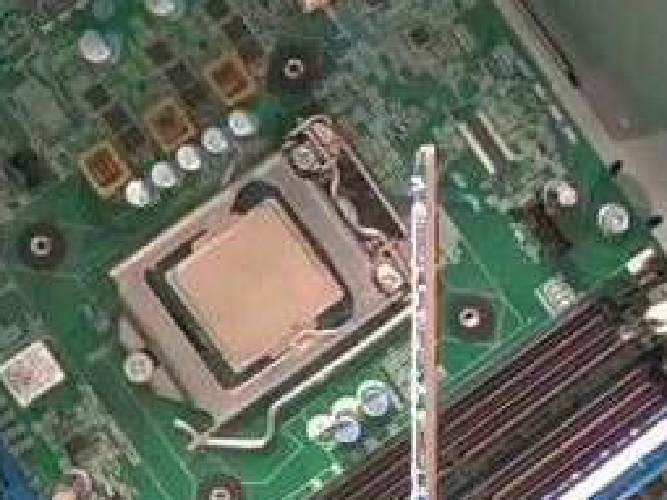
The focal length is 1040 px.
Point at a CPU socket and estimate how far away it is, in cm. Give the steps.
Pixel: (275, 278)
Edges: (159, 365), (380, 197)
Apparent span = √((380 - 159)² + (365 - 197)²) = 278 px
Physical span ≈ 6.7 cm
Distance from the camera = focal length · physical span / apparent span = 1040 · 6.7 / 278 = 25.1 cm
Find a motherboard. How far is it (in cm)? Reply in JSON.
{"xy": [19, 362], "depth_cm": 25.1}
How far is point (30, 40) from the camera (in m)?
0.254
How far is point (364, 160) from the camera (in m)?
0.257
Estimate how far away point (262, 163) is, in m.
0.251
